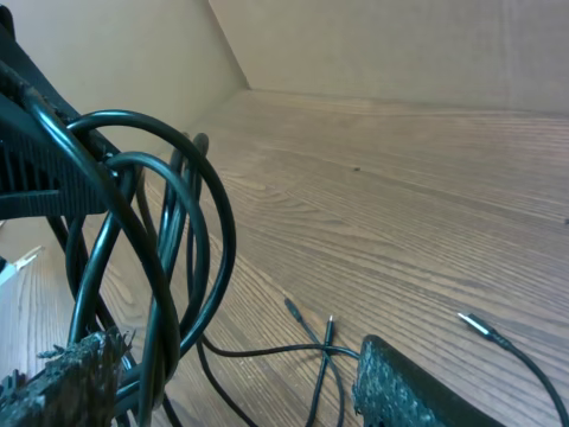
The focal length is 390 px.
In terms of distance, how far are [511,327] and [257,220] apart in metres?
0.353

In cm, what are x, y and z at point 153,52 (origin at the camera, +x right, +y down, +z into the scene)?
(-32.2, -39.5, 91.1)

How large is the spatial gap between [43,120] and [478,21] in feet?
1.735

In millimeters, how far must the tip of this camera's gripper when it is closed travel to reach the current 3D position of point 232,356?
361

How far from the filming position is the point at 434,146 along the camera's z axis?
544 millimetres

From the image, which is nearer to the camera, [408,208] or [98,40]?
[408,208]

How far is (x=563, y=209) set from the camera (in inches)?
15.65

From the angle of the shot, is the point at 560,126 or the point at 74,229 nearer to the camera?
the point at 74,229

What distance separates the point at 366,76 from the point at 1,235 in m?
0.866

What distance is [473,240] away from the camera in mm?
414

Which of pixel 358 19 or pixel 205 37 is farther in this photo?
pixel 205 37

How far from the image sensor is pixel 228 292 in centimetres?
50.8

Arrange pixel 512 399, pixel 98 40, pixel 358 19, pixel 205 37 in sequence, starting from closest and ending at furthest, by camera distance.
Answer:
pixel 512 399 < pixel 358 19 < pixel 98 40 < pixel 205 37

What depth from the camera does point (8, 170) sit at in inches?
4.34

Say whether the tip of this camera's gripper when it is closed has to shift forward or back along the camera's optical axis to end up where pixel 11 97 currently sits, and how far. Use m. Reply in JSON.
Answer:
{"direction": "forward", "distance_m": 0.018}

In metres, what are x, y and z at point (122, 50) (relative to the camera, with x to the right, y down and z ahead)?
(-0.382, -0.385, 0.866)

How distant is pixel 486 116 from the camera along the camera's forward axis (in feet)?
1.782

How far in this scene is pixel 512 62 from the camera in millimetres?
492

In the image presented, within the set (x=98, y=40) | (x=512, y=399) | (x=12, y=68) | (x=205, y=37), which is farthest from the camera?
(x=205, y=37)

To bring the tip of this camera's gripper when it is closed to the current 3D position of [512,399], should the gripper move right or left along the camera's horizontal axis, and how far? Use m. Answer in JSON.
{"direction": "right", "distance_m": 0.178}

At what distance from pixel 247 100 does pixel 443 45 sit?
0.544 meters

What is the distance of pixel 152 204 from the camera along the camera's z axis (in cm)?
80.1

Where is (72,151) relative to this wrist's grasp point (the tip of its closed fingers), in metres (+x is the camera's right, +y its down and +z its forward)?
(-0.050, -0.052, 0.009)

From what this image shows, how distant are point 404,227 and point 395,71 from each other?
0.298 m

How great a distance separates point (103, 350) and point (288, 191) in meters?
0.541

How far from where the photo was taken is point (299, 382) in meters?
0.376

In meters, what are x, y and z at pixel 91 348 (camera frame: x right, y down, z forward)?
(-0.040, 0.028, 0.077)
